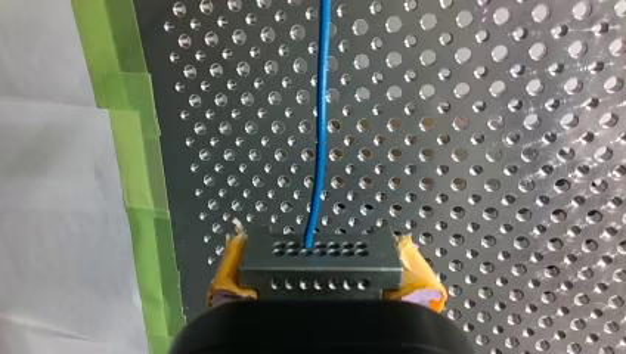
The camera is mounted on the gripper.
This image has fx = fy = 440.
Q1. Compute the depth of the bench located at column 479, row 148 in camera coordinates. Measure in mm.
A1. 279

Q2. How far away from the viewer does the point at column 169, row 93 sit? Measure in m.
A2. 0.320

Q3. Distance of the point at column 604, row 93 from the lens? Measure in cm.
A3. 25.0

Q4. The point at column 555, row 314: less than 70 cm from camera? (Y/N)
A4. Y

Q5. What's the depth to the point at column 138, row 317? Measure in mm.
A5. 415

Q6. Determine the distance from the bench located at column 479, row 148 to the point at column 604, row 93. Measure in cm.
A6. 7.2

